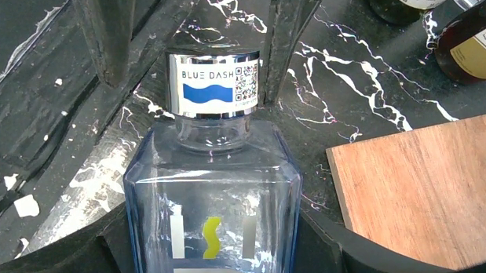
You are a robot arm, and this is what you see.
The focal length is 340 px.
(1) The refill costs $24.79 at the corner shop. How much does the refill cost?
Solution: $24.79
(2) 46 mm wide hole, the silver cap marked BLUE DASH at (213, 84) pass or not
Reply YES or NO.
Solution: YES
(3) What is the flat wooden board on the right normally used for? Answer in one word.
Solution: Cutting
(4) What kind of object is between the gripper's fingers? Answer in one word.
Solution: Bottle
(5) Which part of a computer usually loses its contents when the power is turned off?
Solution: The RAM
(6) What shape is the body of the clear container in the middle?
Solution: It is boxy, with flat sides and rounded shoulders.
